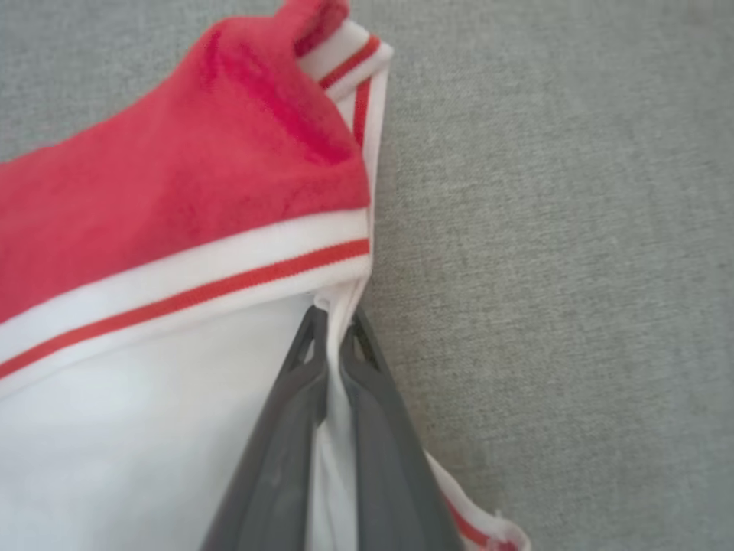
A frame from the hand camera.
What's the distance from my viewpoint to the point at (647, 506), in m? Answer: 0.103 m
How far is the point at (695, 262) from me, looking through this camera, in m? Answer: 0.116 m
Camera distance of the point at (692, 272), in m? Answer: 0.115 m
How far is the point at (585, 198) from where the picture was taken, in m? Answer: 0.119 m
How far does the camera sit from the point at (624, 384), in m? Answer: 0.108 m
